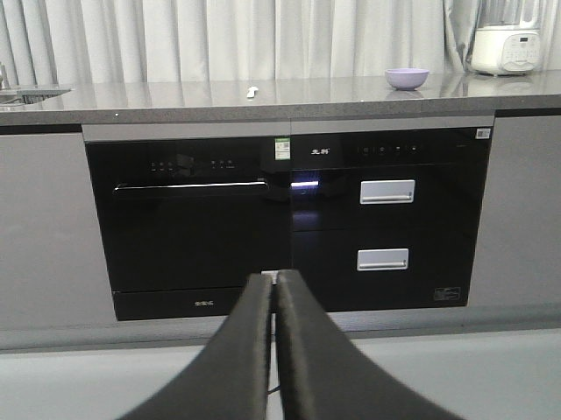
Input: Depth reading at the spot at (102, 299), in m? Format: JSON
Output: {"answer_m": 1.40}
Input: Tell me the distance from the camera to the spot at (375, 147). (Unit: m) Format: JSON
Output: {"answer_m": 1.28}
Input: Using depth, how far is the spot at (387, 376) from the spot at (375, 147), in m? Format: JSON
Output: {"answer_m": 1.26}
Input: Can you tell me which is farther away, the spot at (259, 390) or the spot at (511, 316)? Format: JSON
Output: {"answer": "spot at (511, 316)"}
Input: Based on this photo, what's the distance between the spot at (511, 316) and the spot at (156, 269), in m? Format: JSON
Output: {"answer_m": 1.21}
